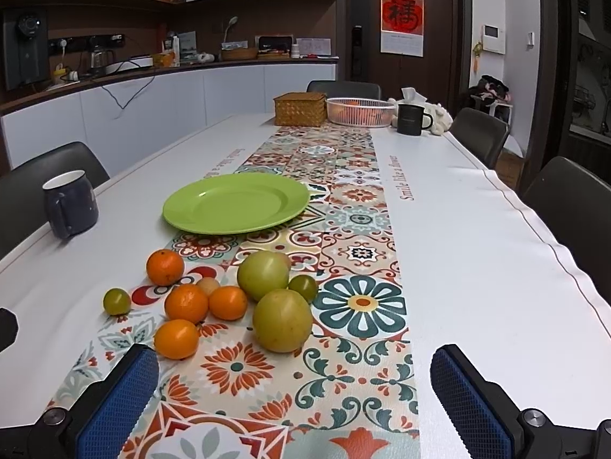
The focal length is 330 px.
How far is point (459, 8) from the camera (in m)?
1.753
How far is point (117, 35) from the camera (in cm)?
150.6
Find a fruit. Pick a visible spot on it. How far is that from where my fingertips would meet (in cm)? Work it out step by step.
Where the fingertips would meet: at (297, 339), depth ≈ 12.9 cm
Fruit: at (231, 302), depth ≈ 28.3 cm
Forward = object depth − fingertip depth = 28.3 − 12.9 = 15.4 cm
Right of the fingertips ≈ -5.6 cm
Down from the fingertips ≈ 1.1 cm
Distance = √(forward² + right² + down²) = √(15.4² + (-5.6)² + 1.1²) = 16.4 cm
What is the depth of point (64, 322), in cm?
28.2
